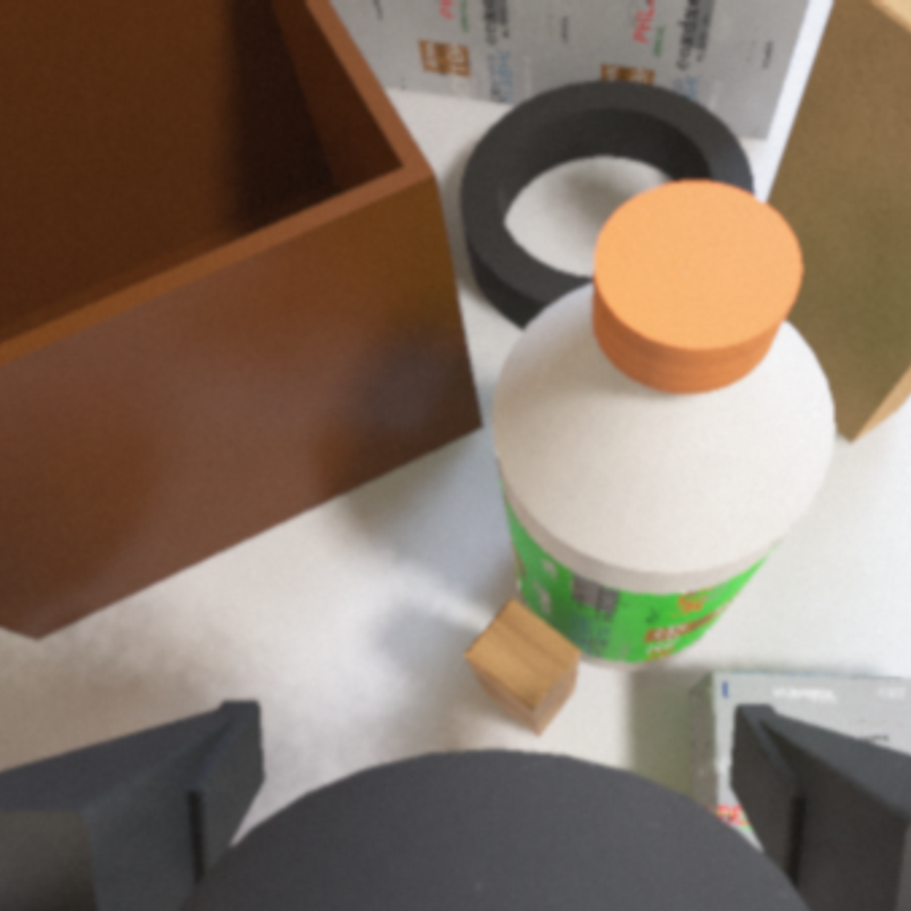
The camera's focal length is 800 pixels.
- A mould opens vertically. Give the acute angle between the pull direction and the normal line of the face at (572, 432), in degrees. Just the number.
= 55
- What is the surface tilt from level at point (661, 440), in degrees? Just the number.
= 55
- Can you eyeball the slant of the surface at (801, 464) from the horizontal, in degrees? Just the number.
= 55
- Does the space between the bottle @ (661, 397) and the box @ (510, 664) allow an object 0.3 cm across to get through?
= Yes
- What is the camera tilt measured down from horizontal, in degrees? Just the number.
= 64
